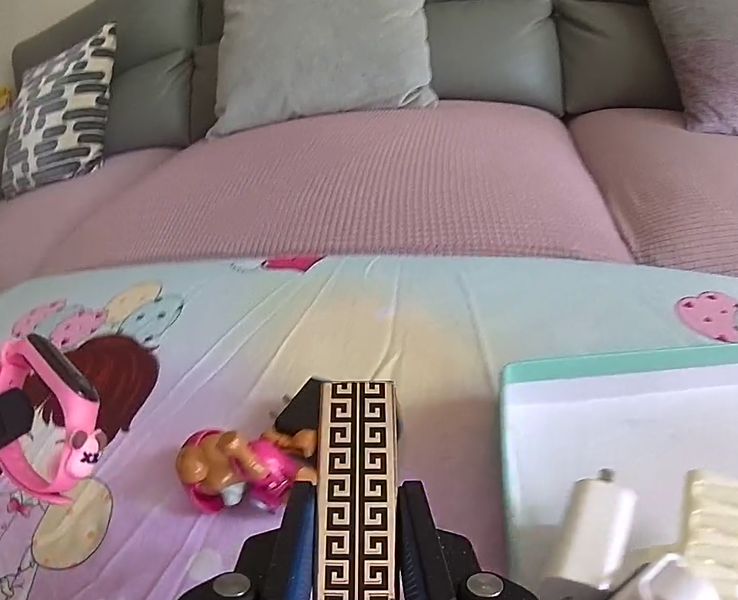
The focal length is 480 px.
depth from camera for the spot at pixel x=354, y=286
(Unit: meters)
0.349
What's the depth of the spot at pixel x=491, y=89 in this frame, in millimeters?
797
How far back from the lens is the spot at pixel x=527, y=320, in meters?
0.291
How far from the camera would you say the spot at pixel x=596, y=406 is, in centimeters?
22.5
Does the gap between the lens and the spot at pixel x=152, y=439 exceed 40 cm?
nope
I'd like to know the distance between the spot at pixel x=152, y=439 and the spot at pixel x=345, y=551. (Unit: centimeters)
20.7
